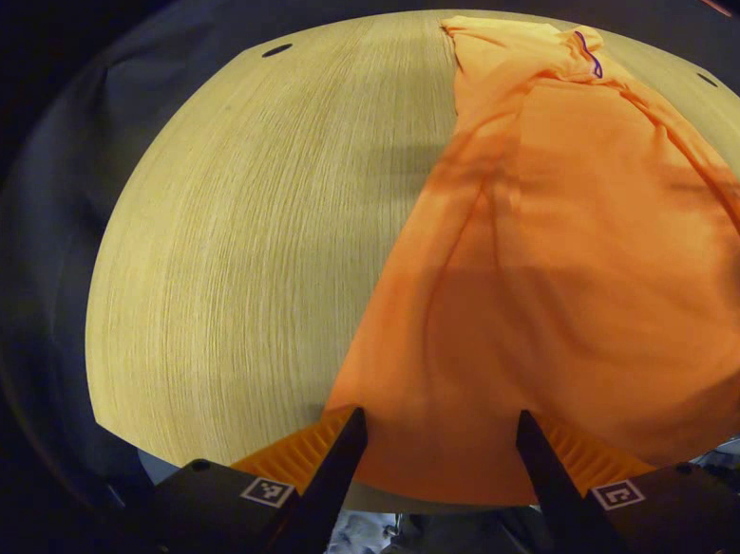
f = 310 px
Query: Tell me how far into the scene the table at column 244, row 231 sits, measured from the camera. Answer in a sentence.
Result: The distance from the camera to the table at column 244, row 231 is 0.208 m.
Query: Estimate, in the real 3D scene, the distance from pixel column 556, row 360 to the table at column 244, row 231. Answer in a sentence.
Result: The distance separating pixel column 556, row 360 and the table at column 244, row 231 is roughly 0.221 m.
Query: Can you tell how far pixel column 372, row 237 is from the camera? Answer in a sentence.
Result: From the viewpoint of this photo, pixel column 372, row 237 is 0.179 m away.
Query: Next: depth of pixel column 214, row 162 minus depth of pixel column 656, row 365. Answer in a sentence.
Result: Seen from the camera, pixel column 214, row 162 lies further off than pixel column 656, row 365 by about 0.141 m.
